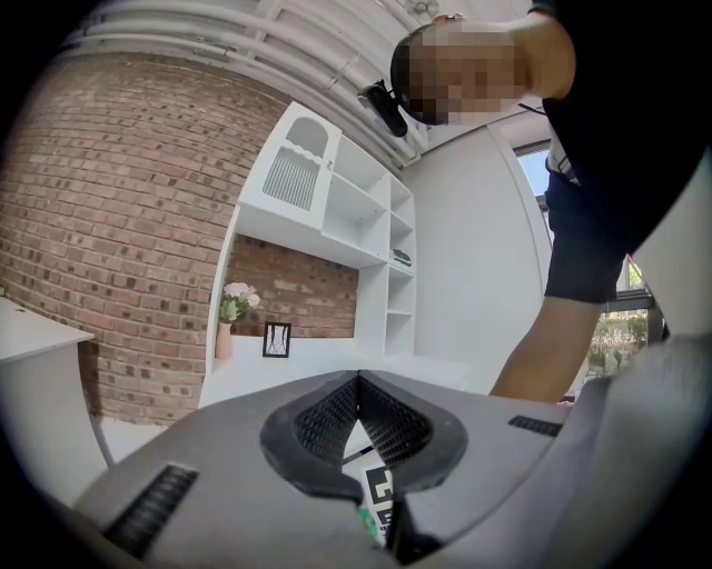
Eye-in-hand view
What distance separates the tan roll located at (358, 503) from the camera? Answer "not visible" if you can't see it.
not visible
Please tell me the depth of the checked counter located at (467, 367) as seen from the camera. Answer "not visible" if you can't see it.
not visible
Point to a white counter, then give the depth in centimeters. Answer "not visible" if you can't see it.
(324, 361), 78.3cm
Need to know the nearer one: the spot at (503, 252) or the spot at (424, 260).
the spot at (503, 252)
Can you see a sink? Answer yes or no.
no
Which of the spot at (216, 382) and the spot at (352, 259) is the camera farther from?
the spot at (352, 259)
